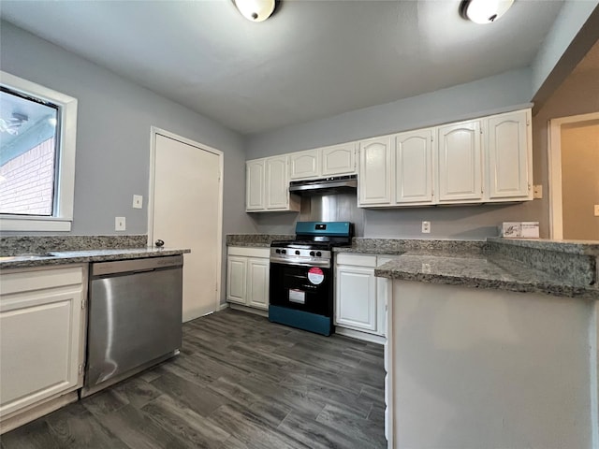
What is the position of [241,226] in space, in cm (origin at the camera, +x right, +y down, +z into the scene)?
(-85, 3, 352)

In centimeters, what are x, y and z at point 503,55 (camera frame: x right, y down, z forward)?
(163, -136, 190)

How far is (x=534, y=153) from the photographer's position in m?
2.12

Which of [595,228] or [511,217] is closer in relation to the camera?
[511,217]

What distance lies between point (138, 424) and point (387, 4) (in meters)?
2.84

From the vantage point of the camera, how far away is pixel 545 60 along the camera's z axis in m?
1.73

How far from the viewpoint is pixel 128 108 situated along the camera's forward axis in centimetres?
226

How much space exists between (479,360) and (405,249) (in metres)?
1.68

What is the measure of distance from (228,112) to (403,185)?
2229 mm

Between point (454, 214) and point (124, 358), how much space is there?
3061 millimetres

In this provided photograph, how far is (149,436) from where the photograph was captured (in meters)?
1.22

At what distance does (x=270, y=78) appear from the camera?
2.24 meters

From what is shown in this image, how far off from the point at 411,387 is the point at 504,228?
6.16 feet

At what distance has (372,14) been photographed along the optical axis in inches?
60.8

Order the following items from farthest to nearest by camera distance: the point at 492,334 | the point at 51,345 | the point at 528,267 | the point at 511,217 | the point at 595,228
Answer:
1. the point at 595,228
2. the point at 511,217
3. the point at 51,345
4. the point at 528,267
5. the point at 492,334

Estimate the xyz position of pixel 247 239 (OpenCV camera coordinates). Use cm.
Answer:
(-77, 23, 352)

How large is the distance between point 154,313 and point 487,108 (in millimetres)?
3345

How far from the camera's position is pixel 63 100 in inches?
72.8

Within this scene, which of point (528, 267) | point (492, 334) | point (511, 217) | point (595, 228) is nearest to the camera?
point (492, 334)

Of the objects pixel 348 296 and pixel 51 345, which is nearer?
pixel 51 345

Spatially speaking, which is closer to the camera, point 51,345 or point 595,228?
point 51,345

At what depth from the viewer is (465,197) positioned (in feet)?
7.06

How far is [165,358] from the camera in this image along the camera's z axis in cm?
192
